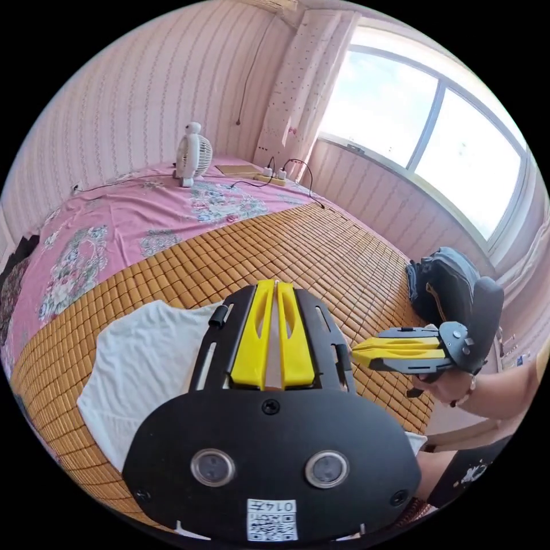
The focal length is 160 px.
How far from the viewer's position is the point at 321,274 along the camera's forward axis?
0.44 meters

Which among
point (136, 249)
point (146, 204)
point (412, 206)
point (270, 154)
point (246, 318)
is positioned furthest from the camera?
point (270, 154)

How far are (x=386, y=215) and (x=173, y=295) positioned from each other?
1.42 m

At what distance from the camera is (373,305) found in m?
0.41

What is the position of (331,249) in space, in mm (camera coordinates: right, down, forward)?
(189, -108, 537)

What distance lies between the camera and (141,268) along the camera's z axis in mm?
309

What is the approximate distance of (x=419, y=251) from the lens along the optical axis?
0.97m

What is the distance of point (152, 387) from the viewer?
0.18 meters

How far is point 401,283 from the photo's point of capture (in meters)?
0.54

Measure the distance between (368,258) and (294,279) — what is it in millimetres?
374

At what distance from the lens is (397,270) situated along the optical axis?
1.936 ft

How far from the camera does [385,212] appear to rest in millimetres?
1039

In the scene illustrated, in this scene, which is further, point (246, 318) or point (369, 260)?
point (369, 260)

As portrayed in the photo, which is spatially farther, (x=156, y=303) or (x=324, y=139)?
(x=324, y=139)

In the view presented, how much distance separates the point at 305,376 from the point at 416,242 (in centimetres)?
145.2

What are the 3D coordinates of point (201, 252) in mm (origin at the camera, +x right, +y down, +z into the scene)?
(-194, -72, 388)

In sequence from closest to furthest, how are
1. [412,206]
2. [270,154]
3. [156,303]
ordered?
[156,303], [412,206], [270,154]

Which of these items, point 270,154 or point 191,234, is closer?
point 191,234

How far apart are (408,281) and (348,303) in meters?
0.41

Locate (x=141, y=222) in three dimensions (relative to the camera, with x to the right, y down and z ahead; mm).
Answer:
(-459, -199, 411)

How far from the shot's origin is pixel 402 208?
0.94 metres

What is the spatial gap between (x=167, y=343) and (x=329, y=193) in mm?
1484

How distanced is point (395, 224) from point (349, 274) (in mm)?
984
